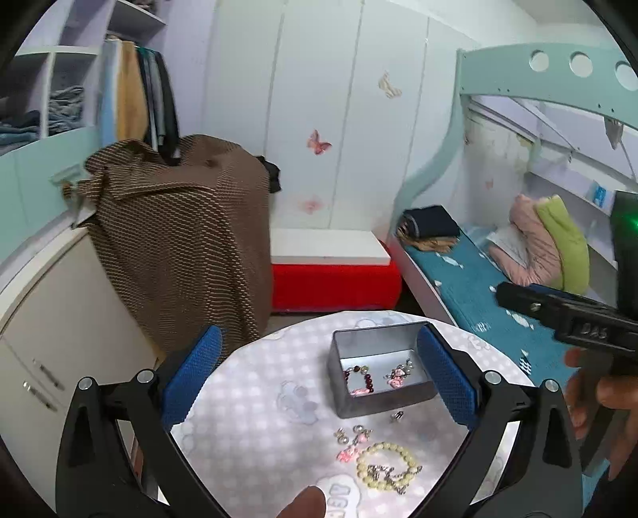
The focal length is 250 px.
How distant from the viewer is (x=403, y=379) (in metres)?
0.299

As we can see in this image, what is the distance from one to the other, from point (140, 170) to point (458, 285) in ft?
4.295

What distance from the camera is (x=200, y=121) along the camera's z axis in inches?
38.42

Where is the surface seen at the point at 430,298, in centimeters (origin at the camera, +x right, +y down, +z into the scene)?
(50.0, 18.9, 101.6)

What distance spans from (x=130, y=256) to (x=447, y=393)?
77.8 centimetres

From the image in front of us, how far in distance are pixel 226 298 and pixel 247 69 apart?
1.078m

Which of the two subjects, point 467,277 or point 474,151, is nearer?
point 467,277

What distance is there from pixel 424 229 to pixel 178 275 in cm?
113.2

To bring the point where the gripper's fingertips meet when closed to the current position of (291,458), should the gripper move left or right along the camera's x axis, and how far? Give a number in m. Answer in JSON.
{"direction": "left", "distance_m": 0.030}

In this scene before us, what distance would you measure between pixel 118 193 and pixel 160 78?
0.645 m

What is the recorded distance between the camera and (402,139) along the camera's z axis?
3.929 feet

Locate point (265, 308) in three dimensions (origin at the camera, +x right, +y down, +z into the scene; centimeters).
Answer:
(-22.4, 21.3, 98.5)

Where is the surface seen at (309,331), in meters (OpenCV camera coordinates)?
(-0.015, 0.116, 0.371)

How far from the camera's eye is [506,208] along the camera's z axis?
4.852 feet

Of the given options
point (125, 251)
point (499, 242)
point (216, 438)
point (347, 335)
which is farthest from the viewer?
point (499, 242)

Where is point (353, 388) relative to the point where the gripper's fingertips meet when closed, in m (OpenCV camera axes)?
(0.045, 0.137, 0.155)

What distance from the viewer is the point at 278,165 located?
120.7 centimetres

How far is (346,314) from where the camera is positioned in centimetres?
41.1

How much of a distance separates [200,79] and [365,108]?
852 millimetres

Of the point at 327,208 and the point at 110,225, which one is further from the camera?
the point at 327,208

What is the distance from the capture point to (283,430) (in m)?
0.229

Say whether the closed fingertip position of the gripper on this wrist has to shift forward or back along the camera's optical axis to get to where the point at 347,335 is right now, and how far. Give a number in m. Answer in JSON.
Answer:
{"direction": "forward", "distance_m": 0.166}

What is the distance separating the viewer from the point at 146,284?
0.622 meters

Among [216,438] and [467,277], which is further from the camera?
[467,277]

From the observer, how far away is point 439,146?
1.226 m

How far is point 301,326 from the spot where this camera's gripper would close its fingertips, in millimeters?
261

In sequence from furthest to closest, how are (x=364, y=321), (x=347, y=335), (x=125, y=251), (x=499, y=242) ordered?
1. (x=499, y=242)
2. (x=125, y=251)
3. (x=364, y=321)
4. (x=347, y=335)
